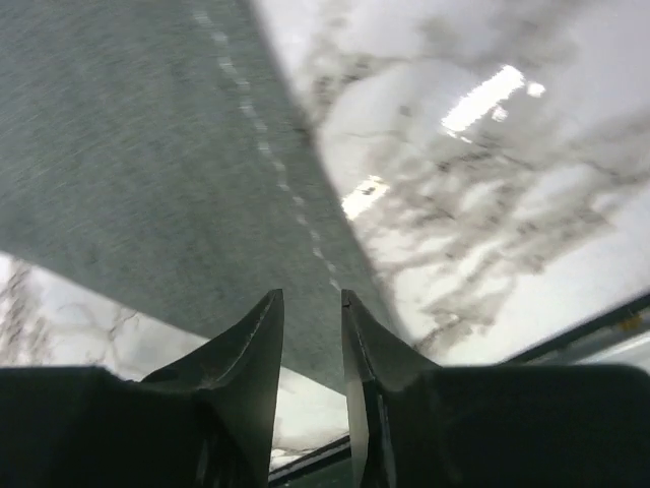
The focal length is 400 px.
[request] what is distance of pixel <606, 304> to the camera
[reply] The range from the camera to pixel <606, 304> is 0.239 m.
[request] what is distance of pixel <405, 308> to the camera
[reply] The range from the camera to pixel <405, 308> is 0.259 m.
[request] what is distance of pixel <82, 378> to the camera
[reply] The range from the camera to pixel <82, 378> is 0.034 m.
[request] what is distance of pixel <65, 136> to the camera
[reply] The range from the camera to pixel <65, 136> is 0.223 m.
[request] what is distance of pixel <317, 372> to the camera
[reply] The range from the camera to pixel <317, 372> is 0.294 m.
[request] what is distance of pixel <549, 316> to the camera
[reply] The range from the camera to pixel <549, 316> is 0.248 m.
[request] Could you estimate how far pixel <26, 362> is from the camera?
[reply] Along the camera's viewing axis, pixel <26, 362> is 0.340 m out.
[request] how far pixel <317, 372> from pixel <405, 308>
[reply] Measured in 3D, the distance from pixel <317, 372> to pixel <405, 308> is 0.086 m.
